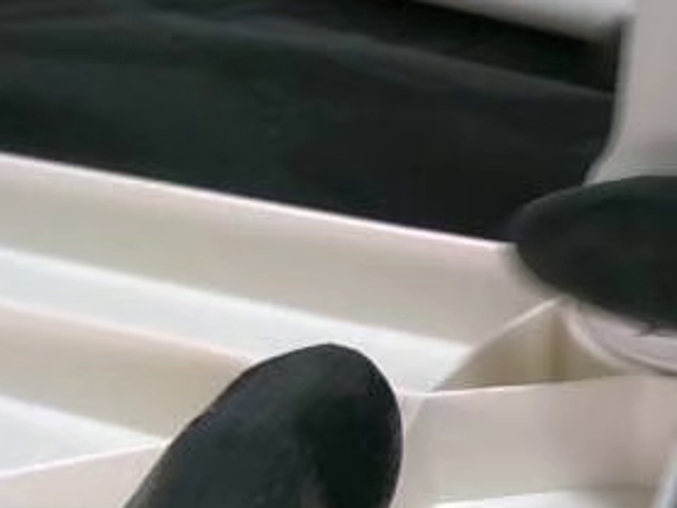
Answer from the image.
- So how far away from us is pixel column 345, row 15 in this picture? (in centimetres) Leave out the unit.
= 35.8
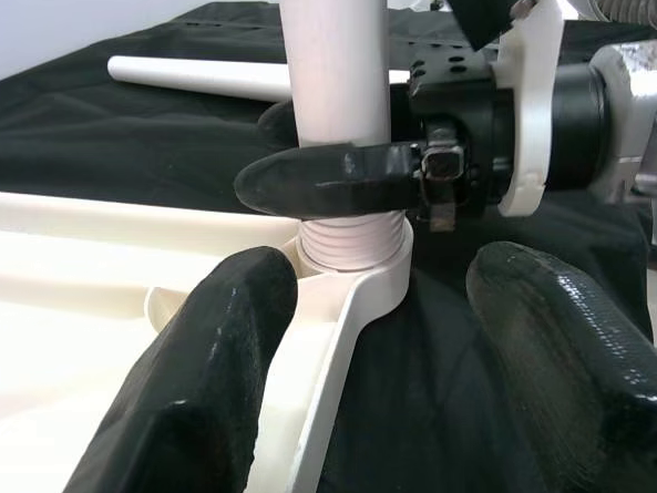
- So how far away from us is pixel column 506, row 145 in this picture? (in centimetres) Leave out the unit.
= 14.0
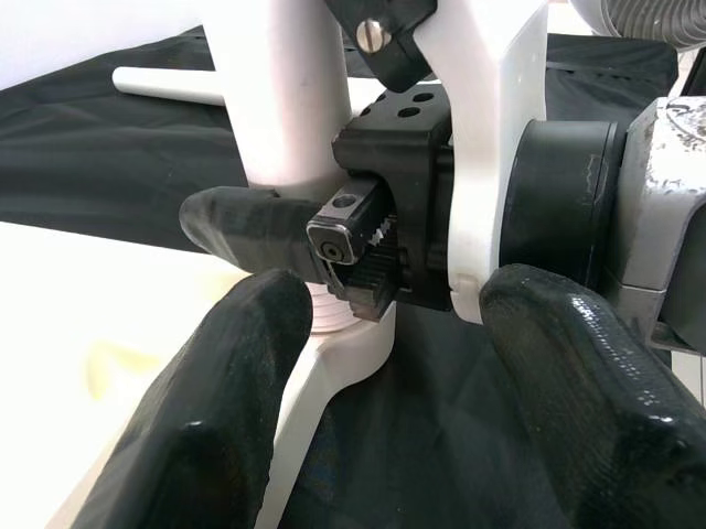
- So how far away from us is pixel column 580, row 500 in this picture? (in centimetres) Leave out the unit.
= 6.2
